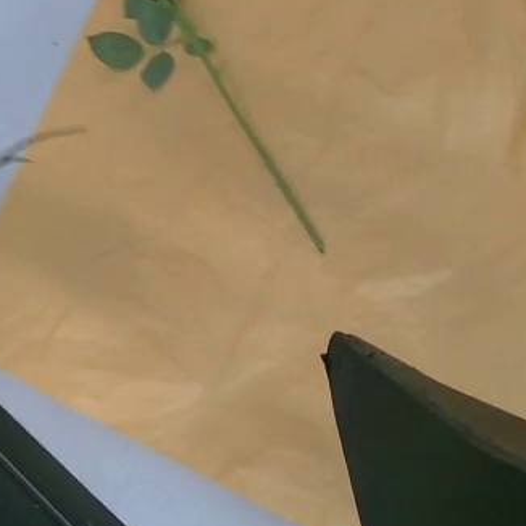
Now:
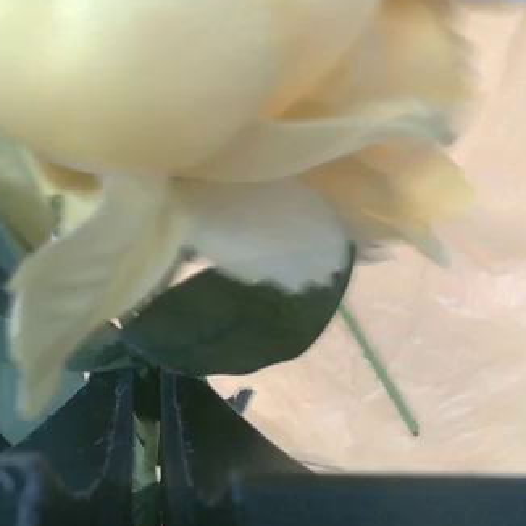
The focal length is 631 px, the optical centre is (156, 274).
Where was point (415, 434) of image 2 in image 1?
[320, 252]
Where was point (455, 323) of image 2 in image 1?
[359, 147]
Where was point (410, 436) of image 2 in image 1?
[316, 254]
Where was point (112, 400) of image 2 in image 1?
on the gripper
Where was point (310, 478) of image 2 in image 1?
on the gripper
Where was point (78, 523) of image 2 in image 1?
on the gripper
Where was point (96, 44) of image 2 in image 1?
out of view
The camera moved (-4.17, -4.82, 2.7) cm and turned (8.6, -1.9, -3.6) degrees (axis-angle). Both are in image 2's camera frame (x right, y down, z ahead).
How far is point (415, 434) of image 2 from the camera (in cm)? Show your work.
Same point in image 1: (320, 252)
Lens distortion: small
Corrected for the turn = (320, 252) rotated by (-8.6, 1.9, 3.6) degrees = (342, 358)
Disparity in y = 358 - 434 = -76 px
Pixels from centre = 358 - 274 = 84 px
Depth = (focal length · move down - pixels from centre · move ahead) / disparity = (631 · (-4.82) - 84 · 2.7) / (-76) = (-3041.42 - 226.8) / (-76) = -3268.22 / (-76) = 43.0 cm
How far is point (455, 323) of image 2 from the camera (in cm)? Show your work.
Same point in image 1: (359, 147)
Lens distortion: small
Corrected for the turn = (359, 147) rotated by (-8.6, 1.9, 3.6) degrees = (383, 256)
Disparity in x = 383 - 455 = -72 px
Pixels from centre = 383 - 156 = 227 px
Depth = (focal length · move right - pixels from centre · move ahead) / disparity = (631 · (-4.17) - 227 · 2.7) / (-72) = (-2631.27 - 612.9) / (-72) = -3244.17 / (-72) = 45.1 cm
